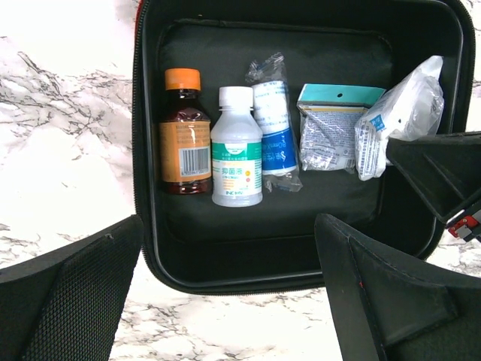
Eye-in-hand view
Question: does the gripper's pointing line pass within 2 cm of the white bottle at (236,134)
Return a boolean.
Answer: false

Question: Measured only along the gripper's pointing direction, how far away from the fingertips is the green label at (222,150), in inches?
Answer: 3.7 in

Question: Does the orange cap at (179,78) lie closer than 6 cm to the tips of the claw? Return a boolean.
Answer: false

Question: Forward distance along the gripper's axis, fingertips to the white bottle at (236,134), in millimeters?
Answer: 104 mm

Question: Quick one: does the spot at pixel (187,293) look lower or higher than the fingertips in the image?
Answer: lower

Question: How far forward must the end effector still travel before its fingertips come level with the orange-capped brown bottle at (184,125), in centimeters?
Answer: 10.3 cm

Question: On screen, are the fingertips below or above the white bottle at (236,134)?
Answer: below

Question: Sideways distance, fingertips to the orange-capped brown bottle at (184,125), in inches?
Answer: 1.5 in left

